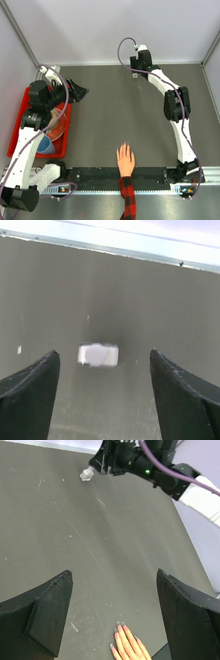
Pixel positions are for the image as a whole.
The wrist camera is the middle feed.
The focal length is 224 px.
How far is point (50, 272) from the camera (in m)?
0.233
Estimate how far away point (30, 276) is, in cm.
23.2
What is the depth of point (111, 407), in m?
0.215
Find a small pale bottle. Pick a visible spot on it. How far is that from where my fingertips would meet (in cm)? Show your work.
Where the fingertips would meet: pixel (104, 355), depth ≈ 14.9 cm
Small pale bottle: pixel (98, 355), depth ≈ 18.4 cm
Ahead = object depth − fingertip depth = 18.4 − 14.9 = 3.5 cm
Right of the fingertips ≈ -0.6 cm
Down from the fingertips ≈ 0.5 cm
Distance = √(ahead² + right² + down²) = √(3.5² + (-0.6)² + 0.5²) = 3.6 cm
